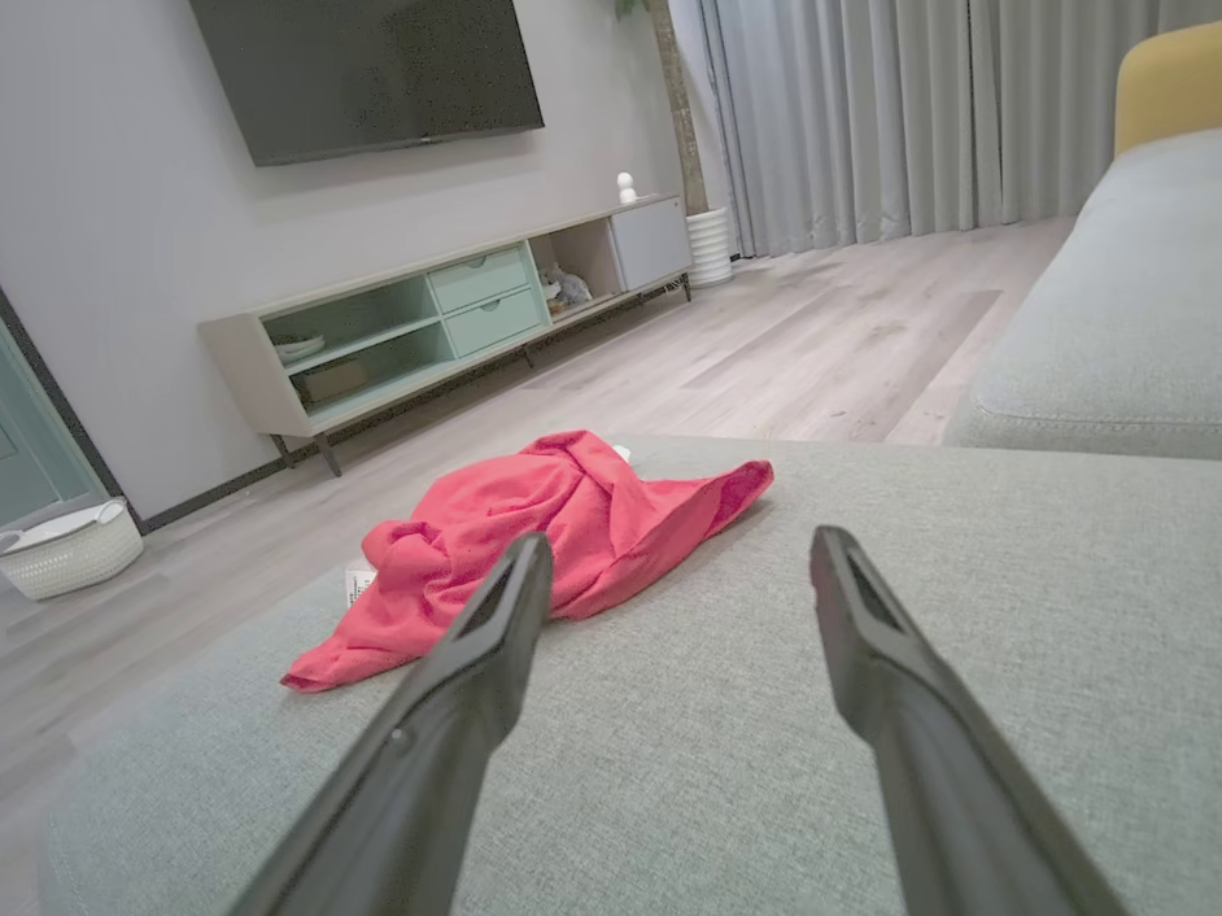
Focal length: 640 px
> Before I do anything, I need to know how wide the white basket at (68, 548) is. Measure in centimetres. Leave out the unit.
19.9
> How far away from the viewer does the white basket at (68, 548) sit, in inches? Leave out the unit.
60.6
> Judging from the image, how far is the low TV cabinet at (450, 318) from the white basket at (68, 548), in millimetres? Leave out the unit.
1208
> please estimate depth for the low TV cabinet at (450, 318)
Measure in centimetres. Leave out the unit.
213.8
